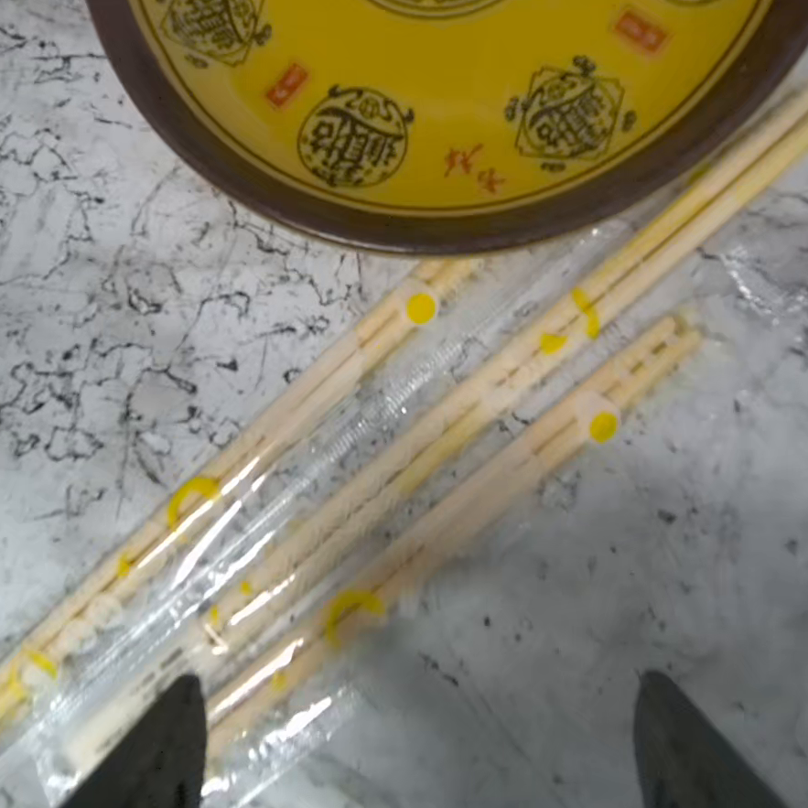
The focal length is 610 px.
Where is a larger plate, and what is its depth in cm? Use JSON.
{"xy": [440, 37], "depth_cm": 12.9}
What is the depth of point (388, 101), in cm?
12.9
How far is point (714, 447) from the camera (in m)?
0.12
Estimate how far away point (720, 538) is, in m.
0.12
